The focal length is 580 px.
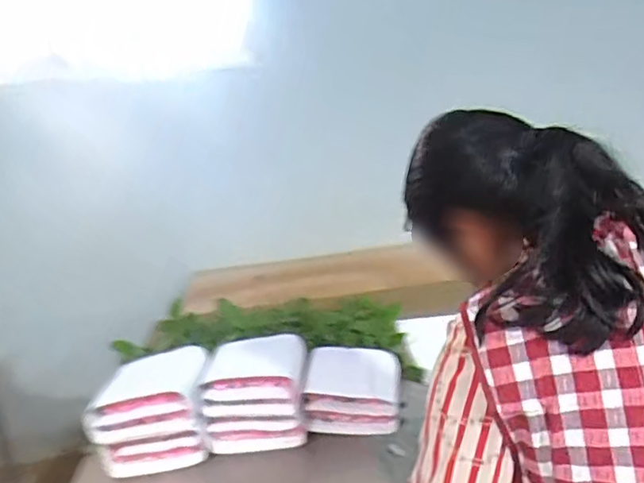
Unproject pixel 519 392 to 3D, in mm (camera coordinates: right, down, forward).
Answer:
(178, 136, 523)

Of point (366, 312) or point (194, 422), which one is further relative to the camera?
point (366, 312)

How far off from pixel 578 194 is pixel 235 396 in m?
0.695

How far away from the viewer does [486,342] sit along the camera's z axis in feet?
1.786

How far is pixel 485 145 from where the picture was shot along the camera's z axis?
0.604 m

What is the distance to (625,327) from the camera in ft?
1.635

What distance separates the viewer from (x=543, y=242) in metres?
0.544

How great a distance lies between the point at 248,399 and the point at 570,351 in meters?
0.658

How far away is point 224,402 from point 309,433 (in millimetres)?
165

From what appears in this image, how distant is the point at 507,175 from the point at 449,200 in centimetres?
6.5

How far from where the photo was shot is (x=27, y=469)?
1648mm

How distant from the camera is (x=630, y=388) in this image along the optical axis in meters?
0.491

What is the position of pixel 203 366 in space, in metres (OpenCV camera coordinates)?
(-0.244, 0.258, 1.198)

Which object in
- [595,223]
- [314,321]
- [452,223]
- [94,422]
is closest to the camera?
[595,223]

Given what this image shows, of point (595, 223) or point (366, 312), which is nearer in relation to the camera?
point (595, 223)

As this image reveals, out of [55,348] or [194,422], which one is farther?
[55,348]

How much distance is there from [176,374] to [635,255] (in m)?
0.934

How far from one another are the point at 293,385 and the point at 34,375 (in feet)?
5.490

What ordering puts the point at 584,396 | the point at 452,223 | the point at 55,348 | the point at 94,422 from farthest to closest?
the point at 55,348
the point at 94,422
the point at 452,223
the point at 584,396

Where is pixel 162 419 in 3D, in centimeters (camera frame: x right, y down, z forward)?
(-28.1, 31.4, 102.4)

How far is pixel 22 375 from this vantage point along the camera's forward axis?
2.281 m

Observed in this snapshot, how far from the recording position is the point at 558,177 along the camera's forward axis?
0.567 meters

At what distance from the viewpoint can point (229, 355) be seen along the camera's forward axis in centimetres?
120.5
